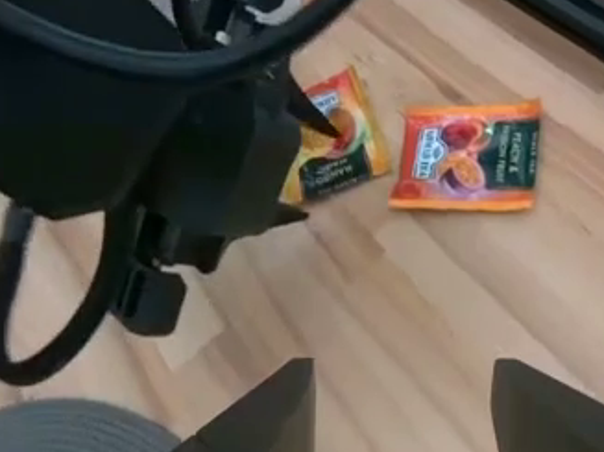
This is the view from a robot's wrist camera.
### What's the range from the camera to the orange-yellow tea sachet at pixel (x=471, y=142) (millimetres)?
Its depth is about 325 millimetres.

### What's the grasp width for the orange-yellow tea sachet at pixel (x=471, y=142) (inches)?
I'd put it at 2.8 inches.

